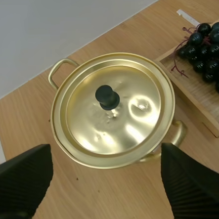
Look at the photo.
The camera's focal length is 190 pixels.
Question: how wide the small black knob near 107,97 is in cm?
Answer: 3

